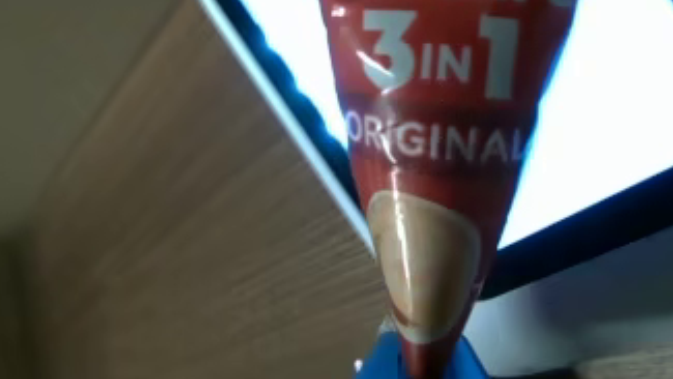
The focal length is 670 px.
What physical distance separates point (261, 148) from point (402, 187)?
0.779 feet

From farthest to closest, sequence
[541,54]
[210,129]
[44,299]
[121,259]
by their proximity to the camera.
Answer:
[44,299], [121,259], [210,129], [541,54]

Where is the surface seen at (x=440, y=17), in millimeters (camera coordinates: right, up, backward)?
(12, 20, -75)

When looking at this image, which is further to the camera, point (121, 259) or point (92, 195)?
point (92, 195)

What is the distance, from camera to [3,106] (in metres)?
0.46

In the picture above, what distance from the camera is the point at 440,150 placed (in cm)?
7.8

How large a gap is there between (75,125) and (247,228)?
0.25 meters

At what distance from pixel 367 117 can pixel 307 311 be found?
226 mm

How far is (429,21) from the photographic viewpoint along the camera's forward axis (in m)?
0.07

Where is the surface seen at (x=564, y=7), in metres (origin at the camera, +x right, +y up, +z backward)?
(0.026, 0.021, -0.074)

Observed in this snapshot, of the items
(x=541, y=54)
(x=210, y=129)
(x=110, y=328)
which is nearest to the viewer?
(x=541, y=54)

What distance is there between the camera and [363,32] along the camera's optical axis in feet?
0.26

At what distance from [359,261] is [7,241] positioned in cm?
66.3

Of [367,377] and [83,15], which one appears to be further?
[83,15]

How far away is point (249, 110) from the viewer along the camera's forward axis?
318 millimetres

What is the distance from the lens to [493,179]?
0.256ft

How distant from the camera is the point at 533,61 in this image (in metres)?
0.07

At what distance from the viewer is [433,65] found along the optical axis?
0.08m

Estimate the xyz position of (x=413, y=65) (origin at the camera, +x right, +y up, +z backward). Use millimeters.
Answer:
(9, 14, -77)

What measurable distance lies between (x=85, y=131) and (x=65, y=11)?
198 mm

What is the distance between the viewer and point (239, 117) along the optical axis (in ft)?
1.08

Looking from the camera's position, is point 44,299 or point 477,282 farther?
point 44,299

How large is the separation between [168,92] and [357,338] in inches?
7.85
